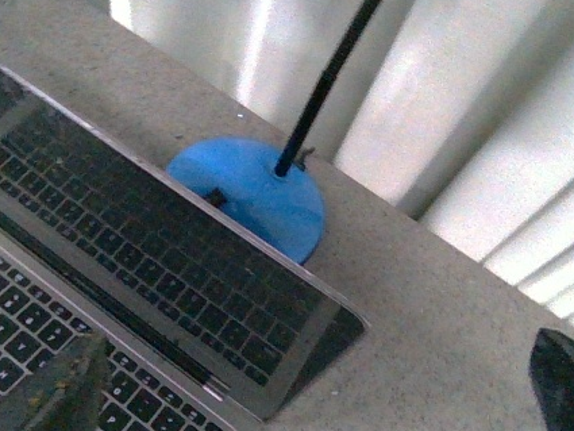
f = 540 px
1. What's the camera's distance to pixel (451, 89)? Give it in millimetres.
Maybe 398 millimetres.
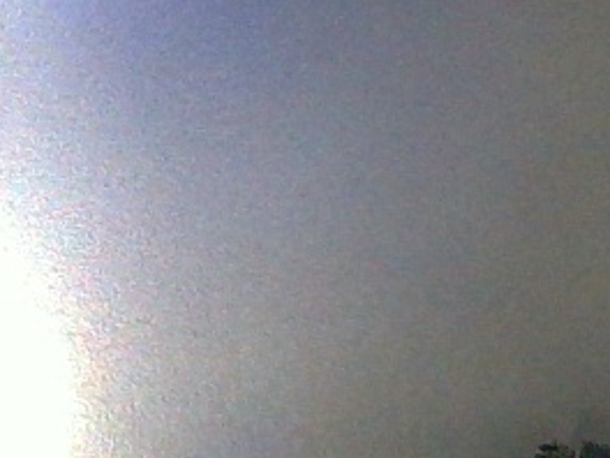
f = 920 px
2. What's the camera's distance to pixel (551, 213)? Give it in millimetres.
Maybe 104 millimetres.
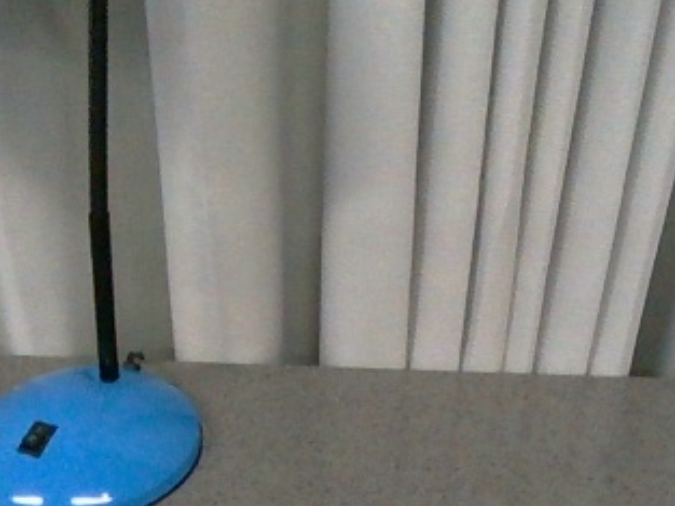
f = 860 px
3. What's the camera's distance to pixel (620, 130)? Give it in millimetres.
Maybe 498 millimetres.
